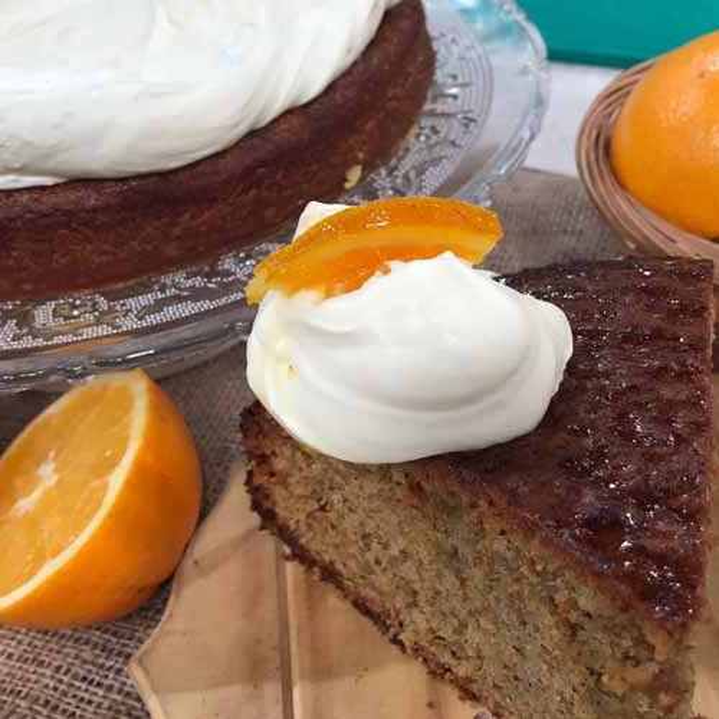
Longest visible extent of the candied orange slice at [374, 243] in cm? Leave out the unit.
Answer: 6
How long does the whipped cream dollop at [409, 363] measure from end to end in cm? Leave out the unit.
Answer: 7
